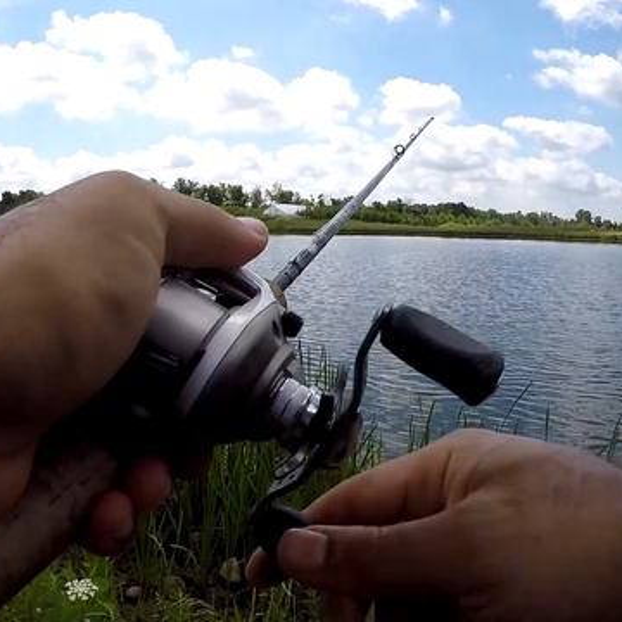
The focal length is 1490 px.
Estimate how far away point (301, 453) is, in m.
3.563
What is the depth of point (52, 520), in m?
3.522
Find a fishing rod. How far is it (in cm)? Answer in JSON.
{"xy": [341, 218], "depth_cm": 434.9}
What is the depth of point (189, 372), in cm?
344.3
